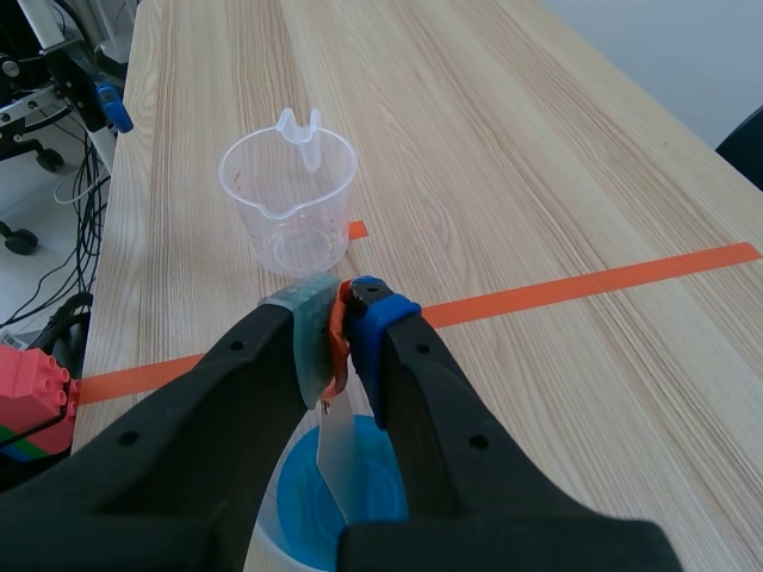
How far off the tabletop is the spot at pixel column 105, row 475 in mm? Around 227 millimetres.
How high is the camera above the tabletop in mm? Around 287 millimetres.
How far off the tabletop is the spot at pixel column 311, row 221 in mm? Around 69 millimetres.
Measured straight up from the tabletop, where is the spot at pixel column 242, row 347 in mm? Around 210 millimetres.
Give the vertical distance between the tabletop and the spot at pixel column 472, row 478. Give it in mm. Around 225 millimetres.
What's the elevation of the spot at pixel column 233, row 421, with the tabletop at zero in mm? Around 209 millimetres.
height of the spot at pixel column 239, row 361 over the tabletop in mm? Around 213 millimetres.
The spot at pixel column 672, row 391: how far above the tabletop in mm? Around 0 millimetres.
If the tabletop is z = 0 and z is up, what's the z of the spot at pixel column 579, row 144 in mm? Around 0 millimetres.
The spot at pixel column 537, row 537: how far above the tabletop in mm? Around 238 millimetres.
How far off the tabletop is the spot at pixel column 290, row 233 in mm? Around 58 millimetres.
